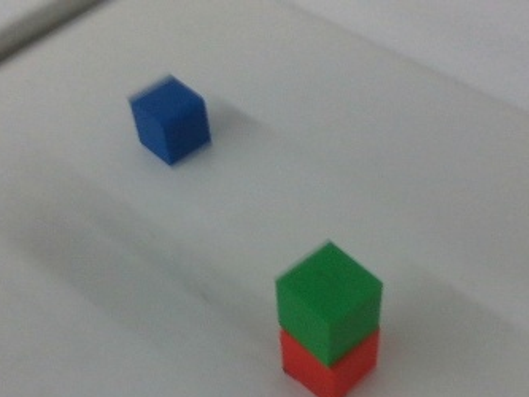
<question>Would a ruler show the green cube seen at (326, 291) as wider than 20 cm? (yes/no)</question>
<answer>No</answer>
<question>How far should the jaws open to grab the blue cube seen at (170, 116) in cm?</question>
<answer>6.9 cm</answer>
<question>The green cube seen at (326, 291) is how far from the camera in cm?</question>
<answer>45.4 cm</answer>
